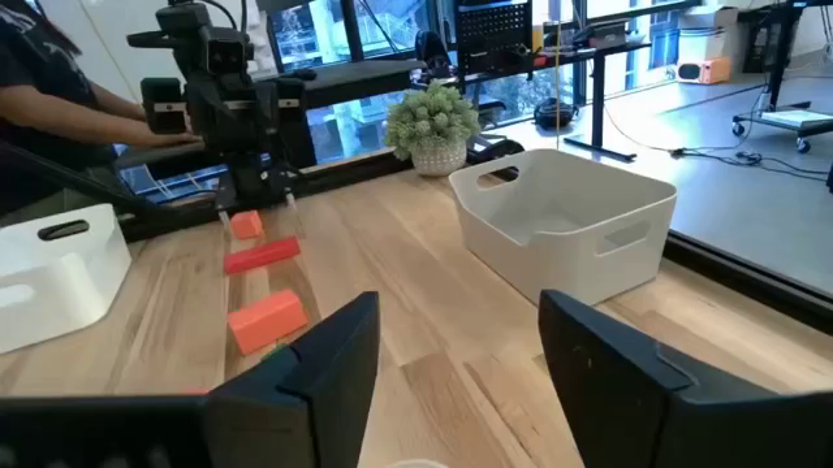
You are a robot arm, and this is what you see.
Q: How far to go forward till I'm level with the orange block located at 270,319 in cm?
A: 22.5
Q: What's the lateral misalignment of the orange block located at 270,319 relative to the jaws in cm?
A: left: 14.8
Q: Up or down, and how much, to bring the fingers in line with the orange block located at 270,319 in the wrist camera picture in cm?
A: down: 14.4
